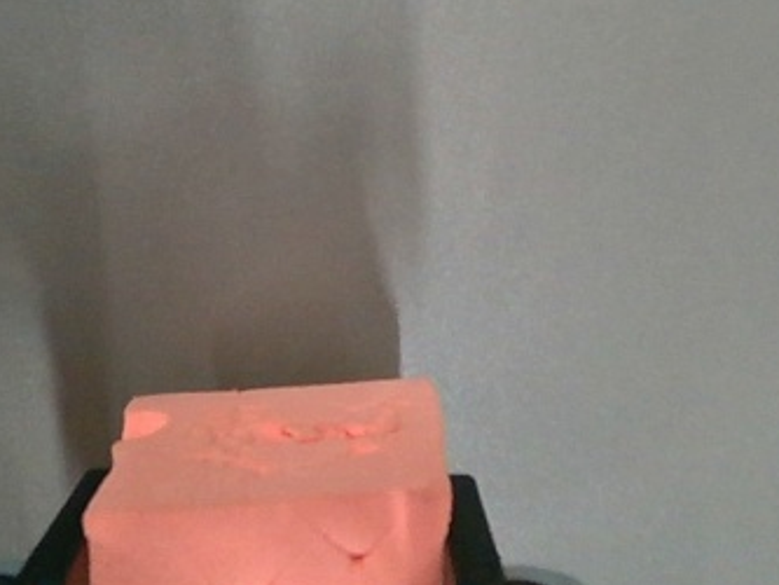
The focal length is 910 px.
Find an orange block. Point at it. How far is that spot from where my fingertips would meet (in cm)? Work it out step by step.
Where the fingertips would meet: at (278, 558), depth ~ 16.4 cm
Orange block: at (263, 522), depth ~ 13.0 cm
Forward = object depth - fingertip depth = 13.0 - 16.4 = -3.4 cm
Right of the fingertips ~ 0.0 cm
Down from the fingertips ~ -1.8 cm
Distance = sqrt(forward**2 + right**2 + down**2) = sqrt((-3.4)**2 + 0.0**2 + (-1.8)**2) = 3.8 cm
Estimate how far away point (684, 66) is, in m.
0.200
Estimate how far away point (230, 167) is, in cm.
19.1
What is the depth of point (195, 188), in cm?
19.1
